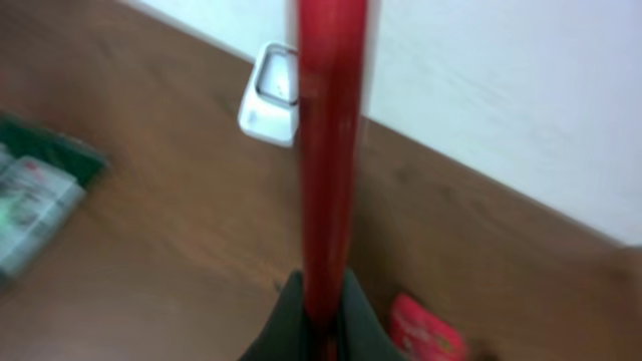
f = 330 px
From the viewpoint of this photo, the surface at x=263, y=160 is 19.3 inches away.
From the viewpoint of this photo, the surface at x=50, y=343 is 12.4 inches away.
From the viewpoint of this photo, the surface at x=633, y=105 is 17.7 inches away.
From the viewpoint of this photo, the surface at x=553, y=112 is 19.3 inches away.
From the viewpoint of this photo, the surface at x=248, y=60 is 22.3 inches away.
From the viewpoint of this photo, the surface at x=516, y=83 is 18.5 inches away.
